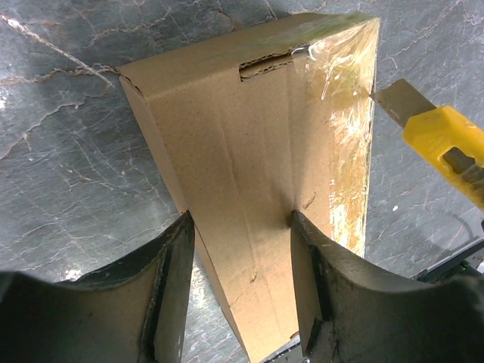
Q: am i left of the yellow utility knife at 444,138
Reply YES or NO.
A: YES
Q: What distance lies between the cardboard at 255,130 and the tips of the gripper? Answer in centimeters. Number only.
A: 5.7
